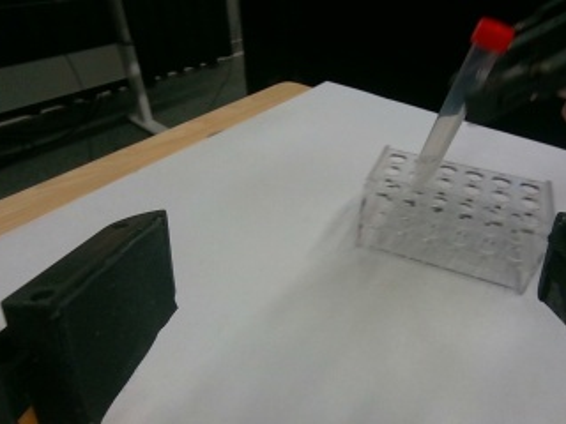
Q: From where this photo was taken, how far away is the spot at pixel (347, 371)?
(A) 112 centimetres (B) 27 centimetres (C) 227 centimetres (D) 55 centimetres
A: B
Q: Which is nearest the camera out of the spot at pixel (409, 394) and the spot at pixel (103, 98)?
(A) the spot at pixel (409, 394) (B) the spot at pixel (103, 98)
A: A
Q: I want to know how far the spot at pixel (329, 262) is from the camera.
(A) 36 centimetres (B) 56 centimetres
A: A
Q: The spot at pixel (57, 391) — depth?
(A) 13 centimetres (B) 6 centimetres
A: B
